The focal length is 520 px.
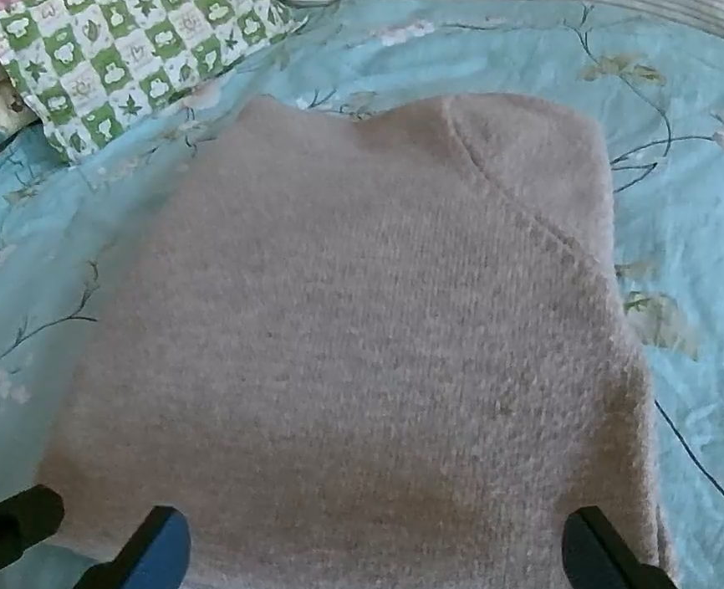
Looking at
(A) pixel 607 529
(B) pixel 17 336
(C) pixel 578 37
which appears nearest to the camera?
(A) pixel 607 529

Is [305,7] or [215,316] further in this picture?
[305,7]

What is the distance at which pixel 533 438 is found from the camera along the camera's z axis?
146mm

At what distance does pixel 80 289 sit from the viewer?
0.32 m

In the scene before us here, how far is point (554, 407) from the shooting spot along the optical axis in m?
0.15

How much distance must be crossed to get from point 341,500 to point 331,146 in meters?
0.19

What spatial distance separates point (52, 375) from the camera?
0.864 ft

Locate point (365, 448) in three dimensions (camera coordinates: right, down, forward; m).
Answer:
(0.001, 0.047, 0.155)

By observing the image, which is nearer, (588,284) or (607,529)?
(607,529)

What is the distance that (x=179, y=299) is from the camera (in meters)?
0.21

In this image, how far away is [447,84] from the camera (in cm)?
41.9

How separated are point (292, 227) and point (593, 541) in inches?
6.84

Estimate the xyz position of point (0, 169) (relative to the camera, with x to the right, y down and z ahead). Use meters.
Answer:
(-0.449, -0.176, 0.518)

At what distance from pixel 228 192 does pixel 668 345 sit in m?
0.22

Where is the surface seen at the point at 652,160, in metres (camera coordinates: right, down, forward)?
(0.191, -0.096, 0.297)

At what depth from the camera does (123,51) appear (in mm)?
481

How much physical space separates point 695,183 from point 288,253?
0.26 m

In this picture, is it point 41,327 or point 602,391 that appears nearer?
point 602,391

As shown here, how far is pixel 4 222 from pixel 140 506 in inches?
17.97

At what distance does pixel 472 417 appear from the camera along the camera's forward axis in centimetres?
15.5

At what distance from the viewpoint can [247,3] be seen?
1.828ft

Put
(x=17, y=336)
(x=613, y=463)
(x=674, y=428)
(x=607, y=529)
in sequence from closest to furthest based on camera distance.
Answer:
(x=607, y=529) < (x=613, y=463) < (x=674, y=428) < (x=17, y=336)

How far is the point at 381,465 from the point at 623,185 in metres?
0.24
